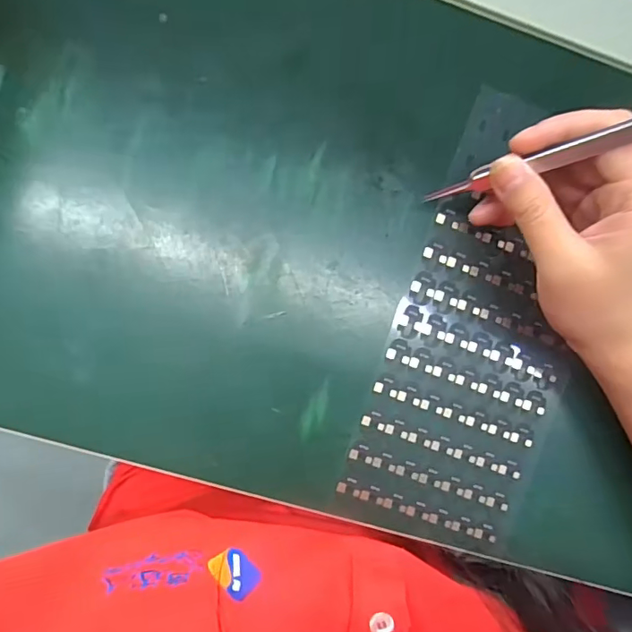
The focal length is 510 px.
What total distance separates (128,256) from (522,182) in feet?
0.68

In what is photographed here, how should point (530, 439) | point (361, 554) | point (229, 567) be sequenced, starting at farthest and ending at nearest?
point (530, 439) → point (361, 554) → point (229, 567)

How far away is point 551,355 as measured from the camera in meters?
0.30

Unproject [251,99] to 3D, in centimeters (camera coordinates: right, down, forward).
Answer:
(-3.5, -11.6, 29.7)

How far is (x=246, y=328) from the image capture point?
0.29 metres

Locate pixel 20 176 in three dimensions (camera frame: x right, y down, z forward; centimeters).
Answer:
(-15.8, -7.2, 28.7)

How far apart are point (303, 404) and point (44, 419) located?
0.462 feet

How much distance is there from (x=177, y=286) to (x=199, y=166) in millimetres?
67

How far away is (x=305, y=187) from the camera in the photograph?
29.6 cm

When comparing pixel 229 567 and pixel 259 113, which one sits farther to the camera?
pixel 259 113

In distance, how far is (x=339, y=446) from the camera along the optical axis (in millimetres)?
288

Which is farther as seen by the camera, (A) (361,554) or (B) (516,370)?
(B) (516,370)

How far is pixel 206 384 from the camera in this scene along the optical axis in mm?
285

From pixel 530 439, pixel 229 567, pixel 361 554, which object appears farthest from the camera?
pixel 530 439

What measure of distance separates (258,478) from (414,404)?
0.329 feet

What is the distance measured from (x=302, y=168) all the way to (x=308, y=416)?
140 mm

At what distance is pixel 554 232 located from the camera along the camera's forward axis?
0.24m

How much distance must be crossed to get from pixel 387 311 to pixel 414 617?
16.2 cm

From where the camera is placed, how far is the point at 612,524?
298mm

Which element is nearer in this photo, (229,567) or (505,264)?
(229,567)

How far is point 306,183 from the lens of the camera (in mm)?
297

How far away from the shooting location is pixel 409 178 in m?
0.30

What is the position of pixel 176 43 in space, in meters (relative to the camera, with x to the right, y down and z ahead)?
(-0.075, -0.145, 0.298)
